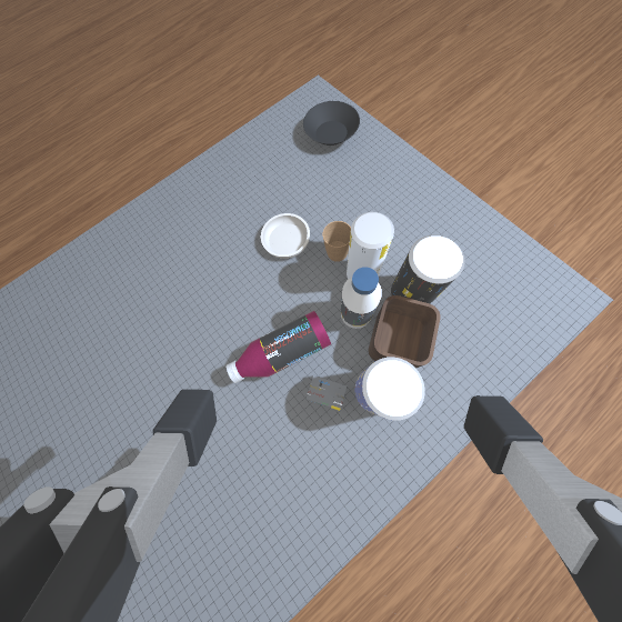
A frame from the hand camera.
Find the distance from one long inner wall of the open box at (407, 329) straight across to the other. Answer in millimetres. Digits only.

67

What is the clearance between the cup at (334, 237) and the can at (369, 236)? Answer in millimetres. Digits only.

9

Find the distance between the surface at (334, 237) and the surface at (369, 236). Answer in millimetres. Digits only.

141

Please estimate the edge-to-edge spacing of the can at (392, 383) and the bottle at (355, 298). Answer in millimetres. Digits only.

64

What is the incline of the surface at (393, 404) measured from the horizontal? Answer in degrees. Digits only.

0

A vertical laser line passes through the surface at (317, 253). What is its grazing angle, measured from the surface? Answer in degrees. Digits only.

90

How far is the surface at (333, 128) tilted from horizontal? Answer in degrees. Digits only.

0

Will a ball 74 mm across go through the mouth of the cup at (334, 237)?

no

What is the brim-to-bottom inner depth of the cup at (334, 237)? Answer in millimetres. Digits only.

50

